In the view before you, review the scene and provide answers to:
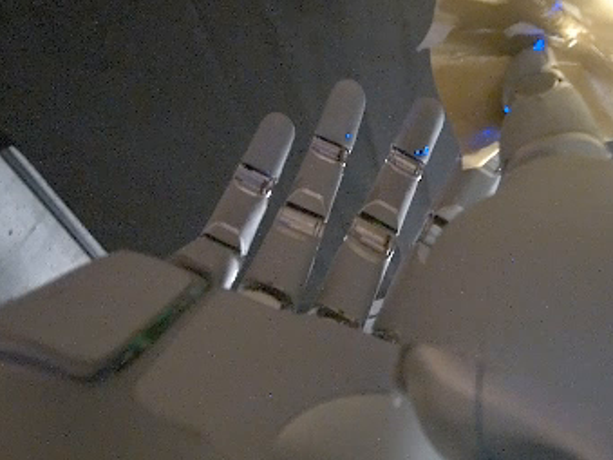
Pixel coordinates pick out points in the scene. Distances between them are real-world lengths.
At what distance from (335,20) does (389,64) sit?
0.353ft

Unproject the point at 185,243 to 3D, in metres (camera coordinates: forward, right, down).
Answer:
(0.885, -0.242, 0.024)

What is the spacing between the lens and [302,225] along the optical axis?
0.129m

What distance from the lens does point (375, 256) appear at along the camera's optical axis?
12.3 centimetres

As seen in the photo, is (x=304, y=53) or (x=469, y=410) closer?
(x=469, y=410)

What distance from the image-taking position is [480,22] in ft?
0.344

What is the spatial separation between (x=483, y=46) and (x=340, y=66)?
1.891 feet

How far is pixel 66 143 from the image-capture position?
0.750 metres

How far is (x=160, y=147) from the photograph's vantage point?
749 mm

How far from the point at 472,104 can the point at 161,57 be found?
637mm

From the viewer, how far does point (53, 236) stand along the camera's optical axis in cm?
88.9

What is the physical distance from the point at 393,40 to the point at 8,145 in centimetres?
65.7

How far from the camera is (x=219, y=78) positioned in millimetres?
669

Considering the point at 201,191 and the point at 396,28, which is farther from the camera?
the point at 201,191

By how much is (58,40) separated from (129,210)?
11.50 inches

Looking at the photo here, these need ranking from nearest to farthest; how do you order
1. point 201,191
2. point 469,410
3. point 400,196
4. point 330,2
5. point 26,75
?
point 469,410 < point 400,196 < point 330,2 < point 26,75 < point 201,191

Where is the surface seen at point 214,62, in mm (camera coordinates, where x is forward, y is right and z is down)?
(654, -138, -243)

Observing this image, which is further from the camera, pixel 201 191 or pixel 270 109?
pixel 201 191

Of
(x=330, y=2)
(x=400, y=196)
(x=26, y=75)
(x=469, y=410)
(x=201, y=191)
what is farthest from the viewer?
(x=201, y=191)

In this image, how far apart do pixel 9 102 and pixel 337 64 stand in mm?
518

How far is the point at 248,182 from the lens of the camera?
0.141m

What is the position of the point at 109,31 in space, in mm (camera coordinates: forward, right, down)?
(635, -281, -270)

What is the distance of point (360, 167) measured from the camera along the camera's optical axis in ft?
2.497
